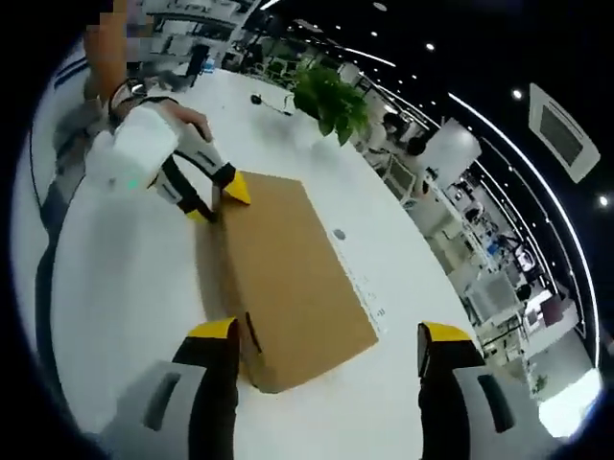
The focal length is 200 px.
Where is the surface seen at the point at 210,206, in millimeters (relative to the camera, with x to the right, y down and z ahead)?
(-194, -47, 317)

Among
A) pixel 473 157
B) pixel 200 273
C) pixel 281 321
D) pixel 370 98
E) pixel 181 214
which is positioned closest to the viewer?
pixel 281 321

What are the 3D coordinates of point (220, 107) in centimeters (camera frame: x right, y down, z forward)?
(-38.1, -47.7, 58.7)

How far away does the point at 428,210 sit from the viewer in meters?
2.749

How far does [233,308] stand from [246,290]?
0.113ft

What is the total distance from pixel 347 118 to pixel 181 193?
23.10 inches

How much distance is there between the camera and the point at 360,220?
58.6 cm

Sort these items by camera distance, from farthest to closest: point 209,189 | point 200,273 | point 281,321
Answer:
point 209,189, point 200,273, point 281,321

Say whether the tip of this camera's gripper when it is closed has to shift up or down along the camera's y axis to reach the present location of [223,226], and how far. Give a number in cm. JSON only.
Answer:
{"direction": "up", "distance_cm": 6.3}

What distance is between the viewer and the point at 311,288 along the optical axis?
0.726ft

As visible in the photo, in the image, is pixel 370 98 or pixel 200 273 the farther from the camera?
pixel 370 98

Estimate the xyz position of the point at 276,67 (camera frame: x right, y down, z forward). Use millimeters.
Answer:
(-1267, -4815, 4273)

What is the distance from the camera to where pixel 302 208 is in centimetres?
30.9

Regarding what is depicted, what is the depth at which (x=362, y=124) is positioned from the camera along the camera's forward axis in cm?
62.7

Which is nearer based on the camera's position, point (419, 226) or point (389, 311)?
point (389, 311)

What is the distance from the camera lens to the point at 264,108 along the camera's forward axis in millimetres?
804

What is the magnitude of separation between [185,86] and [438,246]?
4.271m

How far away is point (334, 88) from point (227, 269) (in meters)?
0.644

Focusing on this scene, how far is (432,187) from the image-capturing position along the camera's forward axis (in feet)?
8.515

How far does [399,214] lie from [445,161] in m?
5.184

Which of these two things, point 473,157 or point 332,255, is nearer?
point 332,255

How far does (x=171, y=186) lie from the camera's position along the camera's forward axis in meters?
0.191

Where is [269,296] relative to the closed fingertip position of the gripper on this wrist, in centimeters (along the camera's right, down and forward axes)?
(-6.1, 0.7, 5.8)

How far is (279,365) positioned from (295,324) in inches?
1.82

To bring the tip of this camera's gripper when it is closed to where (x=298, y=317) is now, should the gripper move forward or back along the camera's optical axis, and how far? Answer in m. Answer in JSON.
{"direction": "forward", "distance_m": 0.061}

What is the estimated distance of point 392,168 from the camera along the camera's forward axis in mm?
2371

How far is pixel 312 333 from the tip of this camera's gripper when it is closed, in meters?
0.074
